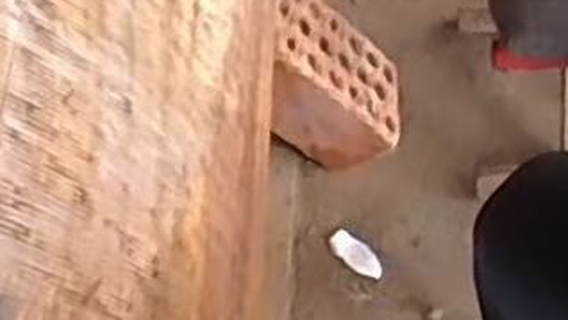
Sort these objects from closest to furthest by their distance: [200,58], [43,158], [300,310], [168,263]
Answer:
1. [43,158]
2. [168,263]
3. [200,58]
4. [300,310]

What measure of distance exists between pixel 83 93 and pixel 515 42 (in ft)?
1.600

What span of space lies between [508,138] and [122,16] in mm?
702

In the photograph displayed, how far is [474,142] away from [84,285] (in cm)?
74.0

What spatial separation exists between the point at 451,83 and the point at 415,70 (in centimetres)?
4.3

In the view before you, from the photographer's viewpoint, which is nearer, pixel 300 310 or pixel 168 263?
pixel 168 263

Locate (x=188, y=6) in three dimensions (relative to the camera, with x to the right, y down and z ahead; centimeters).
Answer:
(-4.7, -7.7, 52.1)

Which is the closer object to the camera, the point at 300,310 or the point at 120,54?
the point at 120,54

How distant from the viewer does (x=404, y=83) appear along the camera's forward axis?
1.114 meters

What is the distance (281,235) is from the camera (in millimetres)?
1077

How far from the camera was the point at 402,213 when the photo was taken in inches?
41.37

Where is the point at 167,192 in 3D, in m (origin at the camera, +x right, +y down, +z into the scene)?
(-0.051, 0.014, 0.465)

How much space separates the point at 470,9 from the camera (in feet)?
3.771

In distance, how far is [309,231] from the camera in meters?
1.063

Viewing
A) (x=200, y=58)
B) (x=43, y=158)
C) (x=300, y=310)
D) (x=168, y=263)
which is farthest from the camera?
(x=300, y=310)

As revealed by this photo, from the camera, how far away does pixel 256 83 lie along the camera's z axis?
588mm

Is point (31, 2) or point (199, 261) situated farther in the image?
point (199, 261)

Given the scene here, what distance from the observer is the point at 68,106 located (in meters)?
0.426

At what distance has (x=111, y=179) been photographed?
435mm

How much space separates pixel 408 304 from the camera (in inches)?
39.60

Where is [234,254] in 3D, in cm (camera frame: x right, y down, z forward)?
(-2.4, 4.7, 52.2)

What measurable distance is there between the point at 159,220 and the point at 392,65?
0.671m

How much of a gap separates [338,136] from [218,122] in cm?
50.0
